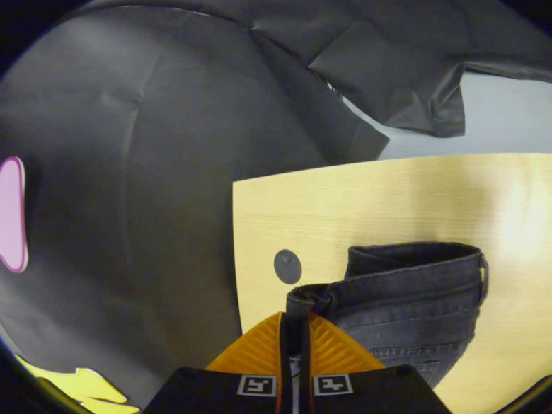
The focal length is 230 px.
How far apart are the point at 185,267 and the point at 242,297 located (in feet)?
0.41

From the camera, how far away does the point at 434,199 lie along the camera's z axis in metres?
0.18

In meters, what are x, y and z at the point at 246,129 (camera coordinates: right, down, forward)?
(-0.058, -0.169, 0.420)

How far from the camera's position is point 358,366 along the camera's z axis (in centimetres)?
7.0

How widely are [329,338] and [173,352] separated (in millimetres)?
348

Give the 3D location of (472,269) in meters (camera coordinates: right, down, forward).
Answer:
(0.160, 0.057, 0.131)

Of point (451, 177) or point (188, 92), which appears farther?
point (188, 92)

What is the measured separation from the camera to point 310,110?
1.786ft

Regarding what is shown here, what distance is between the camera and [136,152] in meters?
0.29

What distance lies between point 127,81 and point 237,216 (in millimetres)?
343

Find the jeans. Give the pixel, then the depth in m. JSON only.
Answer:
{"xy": [411, 298], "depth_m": 0.147}

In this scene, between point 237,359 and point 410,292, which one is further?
point 410,292

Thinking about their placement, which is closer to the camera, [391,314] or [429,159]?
[391,314]

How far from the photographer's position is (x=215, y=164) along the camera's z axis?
381mm

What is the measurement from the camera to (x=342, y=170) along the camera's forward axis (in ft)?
0.84

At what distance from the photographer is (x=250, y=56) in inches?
16.30

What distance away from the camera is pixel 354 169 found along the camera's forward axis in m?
0.24

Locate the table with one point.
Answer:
(545,206)

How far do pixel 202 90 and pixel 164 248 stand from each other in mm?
314
